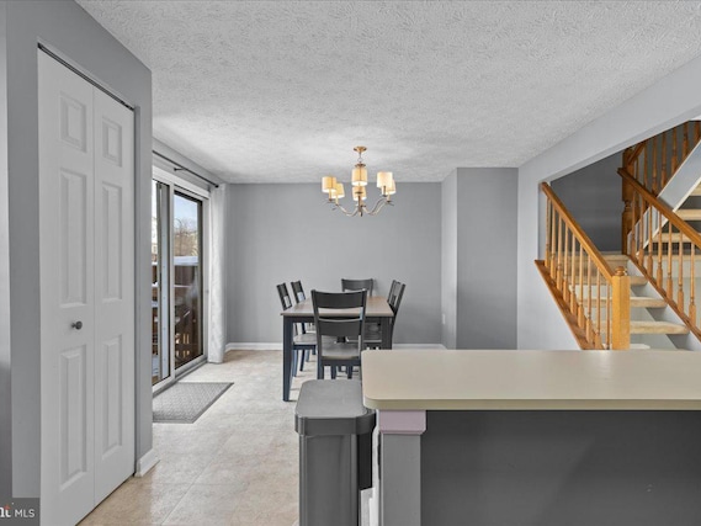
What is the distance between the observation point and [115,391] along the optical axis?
8.01 ft

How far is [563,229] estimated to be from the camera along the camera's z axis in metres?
5.02

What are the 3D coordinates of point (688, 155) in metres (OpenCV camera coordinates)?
(2.89, -0.92, 4.25)

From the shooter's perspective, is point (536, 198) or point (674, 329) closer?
point (674, 329)

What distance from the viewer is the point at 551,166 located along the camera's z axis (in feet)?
15.0

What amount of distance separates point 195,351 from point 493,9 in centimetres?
491

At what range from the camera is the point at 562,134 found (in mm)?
4132

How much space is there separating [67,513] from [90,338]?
0.72 metres

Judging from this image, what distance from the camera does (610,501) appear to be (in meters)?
1.49

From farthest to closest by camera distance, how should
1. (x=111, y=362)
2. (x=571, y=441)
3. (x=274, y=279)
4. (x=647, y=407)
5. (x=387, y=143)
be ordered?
(x=274, y=279)
(x=387, y=143)
(x=111, y=362)
(x=571, y=441)
(x=647, y=407)

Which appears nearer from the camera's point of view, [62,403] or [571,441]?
[571,441]

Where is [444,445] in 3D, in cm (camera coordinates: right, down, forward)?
(28, 55, 149)

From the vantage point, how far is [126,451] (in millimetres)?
2574

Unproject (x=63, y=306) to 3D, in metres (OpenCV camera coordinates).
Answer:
(-1.18, 0.18, 2.03)

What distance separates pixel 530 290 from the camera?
5.21 m

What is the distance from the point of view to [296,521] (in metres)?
2.23

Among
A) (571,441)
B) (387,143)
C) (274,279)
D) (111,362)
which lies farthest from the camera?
(274,279)

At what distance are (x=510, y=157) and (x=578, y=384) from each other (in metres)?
4.11

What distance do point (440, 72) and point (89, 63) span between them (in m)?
1.78

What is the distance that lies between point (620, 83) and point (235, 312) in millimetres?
5115

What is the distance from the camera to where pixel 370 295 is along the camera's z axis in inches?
248

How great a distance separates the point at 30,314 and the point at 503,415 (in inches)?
65.3

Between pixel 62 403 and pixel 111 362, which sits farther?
pixel 111 362
